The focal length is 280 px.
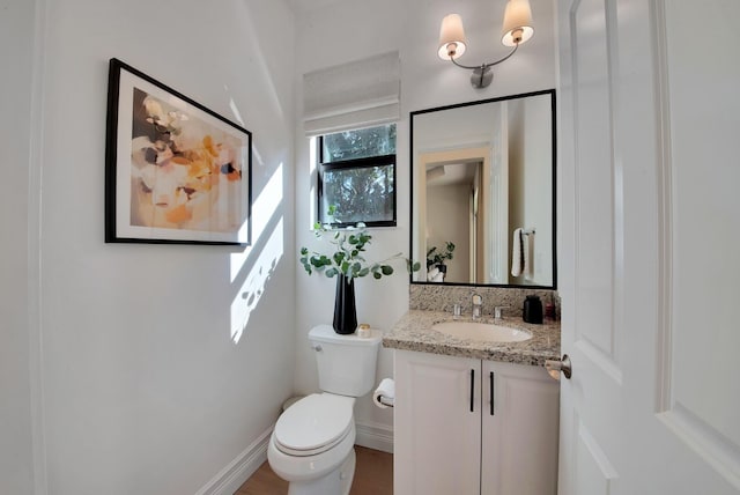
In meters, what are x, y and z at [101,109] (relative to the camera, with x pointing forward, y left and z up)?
(0.95, 0.91, 0.47)

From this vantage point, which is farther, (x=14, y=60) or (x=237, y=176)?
(x=237, y=176)

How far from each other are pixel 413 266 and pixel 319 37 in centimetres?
164

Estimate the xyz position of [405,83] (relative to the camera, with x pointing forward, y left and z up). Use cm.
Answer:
(166, -21, 97)

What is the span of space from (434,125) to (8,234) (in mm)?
1675

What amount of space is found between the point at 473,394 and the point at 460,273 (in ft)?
2.27

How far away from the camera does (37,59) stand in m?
0.68

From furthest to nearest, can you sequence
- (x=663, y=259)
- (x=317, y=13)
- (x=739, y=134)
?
(x=317, y=13)
(x=663, y=259)
(x=739, y=134)

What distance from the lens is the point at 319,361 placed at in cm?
165

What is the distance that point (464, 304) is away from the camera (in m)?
1.53

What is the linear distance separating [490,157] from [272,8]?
1599mm

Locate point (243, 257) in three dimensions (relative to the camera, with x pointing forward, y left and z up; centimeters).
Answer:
(152, 69, -5)

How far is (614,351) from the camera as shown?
53cm

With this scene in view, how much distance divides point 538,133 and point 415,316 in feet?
3.65

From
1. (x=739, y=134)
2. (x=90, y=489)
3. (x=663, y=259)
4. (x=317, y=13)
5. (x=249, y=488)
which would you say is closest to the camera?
(x=739, y=134)

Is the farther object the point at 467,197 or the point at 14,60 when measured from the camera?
the point at 467,197

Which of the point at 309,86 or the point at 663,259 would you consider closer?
the point at 663,259

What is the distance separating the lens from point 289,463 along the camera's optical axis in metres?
1.11

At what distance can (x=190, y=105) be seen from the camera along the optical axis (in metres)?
1.23

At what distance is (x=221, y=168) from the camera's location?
138 cm

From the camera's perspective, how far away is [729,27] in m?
0.29

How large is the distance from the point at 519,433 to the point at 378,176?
145 cm

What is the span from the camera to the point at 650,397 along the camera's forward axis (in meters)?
0.41
